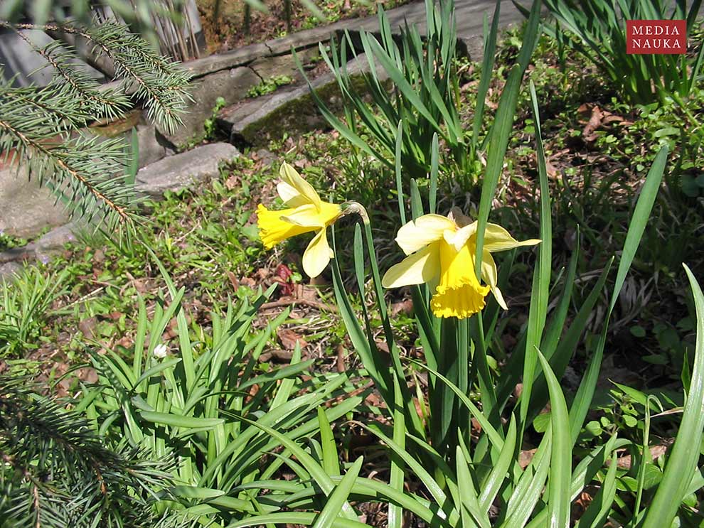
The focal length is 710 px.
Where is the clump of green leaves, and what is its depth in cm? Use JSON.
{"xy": [269, 85], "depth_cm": 197.3}
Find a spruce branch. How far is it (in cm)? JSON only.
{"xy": [136, 69], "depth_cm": 65.9}
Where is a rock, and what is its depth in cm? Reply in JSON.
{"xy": [287, 108], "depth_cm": 172.5}
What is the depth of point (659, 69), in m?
1.19
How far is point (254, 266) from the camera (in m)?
1.31
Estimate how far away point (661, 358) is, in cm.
90.0
